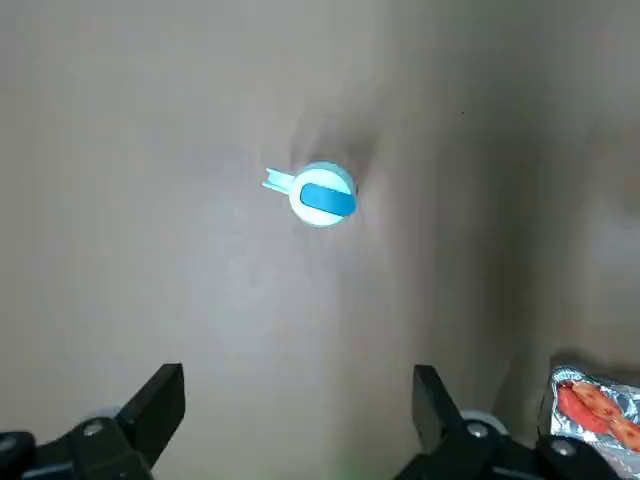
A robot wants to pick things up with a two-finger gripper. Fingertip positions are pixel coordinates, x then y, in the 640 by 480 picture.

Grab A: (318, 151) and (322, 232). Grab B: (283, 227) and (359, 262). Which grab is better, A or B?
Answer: A

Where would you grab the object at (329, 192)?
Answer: [[286, 174], [363, 211]]

